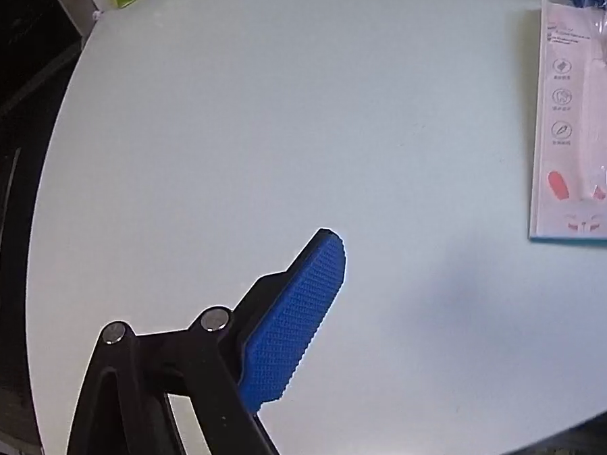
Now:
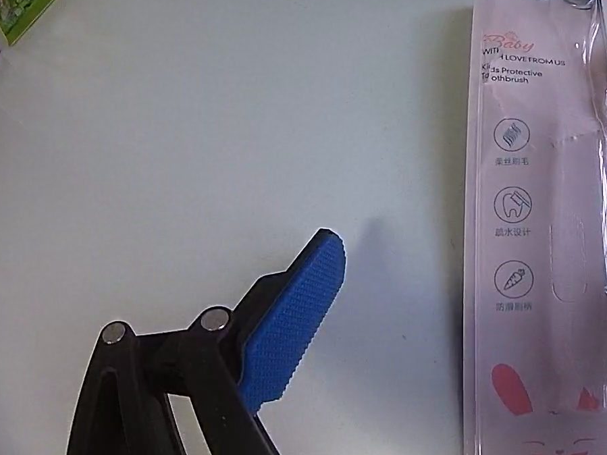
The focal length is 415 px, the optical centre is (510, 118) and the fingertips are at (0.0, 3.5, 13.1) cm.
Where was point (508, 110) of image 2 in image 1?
[560, 55]
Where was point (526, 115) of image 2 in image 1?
[569, 58]
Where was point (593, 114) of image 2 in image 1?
[604, 60]
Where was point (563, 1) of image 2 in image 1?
[590, 8]
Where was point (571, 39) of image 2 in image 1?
[594, 26]
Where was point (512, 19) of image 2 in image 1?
[562, 16]
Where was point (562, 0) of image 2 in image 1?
[590, 8]
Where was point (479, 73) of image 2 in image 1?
[545, 38]
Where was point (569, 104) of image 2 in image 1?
[592, 54]
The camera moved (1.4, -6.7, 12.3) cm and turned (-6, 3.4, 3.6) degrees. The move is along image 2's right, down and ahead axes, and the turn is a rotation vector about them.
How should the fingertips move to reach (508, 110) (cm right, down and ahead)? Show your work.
In image 1: (560, 55)
Lens distortion: small
Corrected for the turn = (560, 55) rotated by (6, -3.4, -3.6) degrees = (530, 8)
Parallax in y = 8 - 110 = -102 px
Pixels from centre = 8 - 118 = -110 px
Depth = (focal length * move down - pixels from centre * move ahead) / parallax = (415 * (-6.7) - (-110) * 12.3) / (-102) = (-2780.5 - (-1353)) / (-102) = -1427.5 / (-102) = 14.0 cm
Right of the camera = (x - centre x) * depth / focal length = (508 - 510) * 14.0 / 415 = -0.1 cm
Down from the camera = (y - centre y) * depth / focal length = (110 - 118) * 14.0 / 415 = -0.3 cm
From the fingertips = (right, down, depth) - fingertips = (-0.1, -0.3, 14.0) - (0.0, 3.5, 13.1) = (-0.1, -3.8, 0.9) cm
If I closed now, would that point be between the fingertips? no
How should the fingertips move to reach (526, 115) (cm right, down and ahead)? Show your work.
In image 1: (569, 58)
Lens distortion: small
Corrected for the turn = (569, 58) rotated by (6, -3.4, -3.6) degrees = (540, 10)
Parallax in y = 10 - 115 = -105 px
Pixels from centre = 10 - 118 = -108 px
Depth = (focal length * move down - pixels from centre * move ahead) / parallax = (415 * (-6.7) - (-108) * 12.3) / (-105) = (-2780.5 - (-1328.4)) / (-105) = -1452.1 / (-105) = 13.8 cm
Right of the camera = (x - centre x) * depth / focal length = (526 - 510) * 13.8 / 415 = 0.5 cm
Down from the camera = (y - centre y) * depth / focal length = (115 - 118) * 13.8 / 415 = -0.1 cm
From the fingertips = (right, down, depth) - fingertips = (0.5, -0.1, 13.8) - (0.0, 3.5, 13.1) = (0.5, -3.6, 0.7) cm
If I closed now, would that point be between the fingertips? no
